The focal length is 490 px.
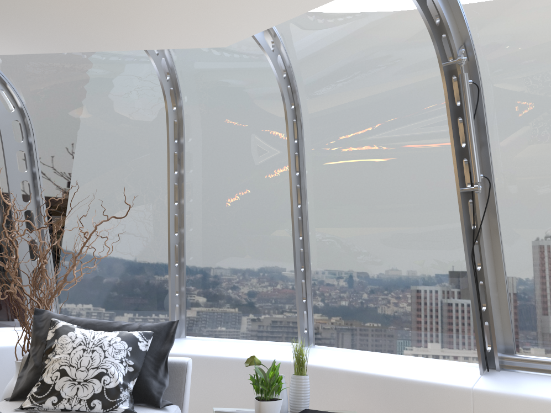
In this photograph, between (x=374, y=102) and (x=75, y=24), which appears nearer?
(x=75, y=24)

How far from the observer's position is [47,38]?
3528 mm

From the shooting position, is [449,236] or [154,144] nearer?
[449,236]

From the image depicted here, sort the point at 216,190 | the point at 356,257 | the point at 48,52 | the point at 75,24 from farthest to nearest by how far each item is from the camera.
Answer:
the point at 216,190, the point at 356,257, the point at 48,52, the point at 75,24

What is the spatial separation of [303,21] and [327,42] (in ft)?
0.90

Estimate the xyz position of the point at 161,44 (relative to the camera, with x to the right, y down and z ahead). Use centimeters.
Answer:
(-82, -117, 353)

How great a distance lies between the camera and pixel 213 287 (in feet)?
15.9

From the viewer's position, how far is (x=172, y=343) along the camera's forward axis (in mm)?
3350

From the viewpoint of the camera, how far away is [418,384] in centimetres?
346

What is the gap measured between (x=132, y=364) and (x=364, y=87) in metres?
2.73

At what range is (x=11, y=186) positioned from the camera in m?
4.78

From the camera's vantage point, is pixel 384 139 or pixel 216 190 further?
pixel 216 190

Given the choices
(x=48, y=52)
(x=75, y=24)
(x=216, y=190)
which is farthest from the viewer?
(x=216, y=190)

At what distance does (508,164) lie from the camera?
344cm

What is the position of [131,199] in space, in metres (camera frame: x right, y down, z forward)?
(-1.43, -0.07, 4.88)

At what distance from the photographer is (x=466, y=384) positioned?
3294 mm

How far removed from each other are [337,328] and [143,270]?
2002 millimetres

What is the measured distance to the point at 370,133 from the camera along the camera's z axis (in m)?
4.09

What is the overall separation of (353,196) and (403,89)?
979mm

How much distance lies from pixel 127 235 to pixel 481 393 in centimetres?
344

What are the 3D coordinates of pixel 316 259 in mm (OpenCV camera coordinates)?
(383, 499, 4586)

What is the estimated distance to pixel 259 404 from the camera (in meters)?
2.74

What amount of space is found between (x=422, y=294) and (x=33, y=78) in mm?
4055
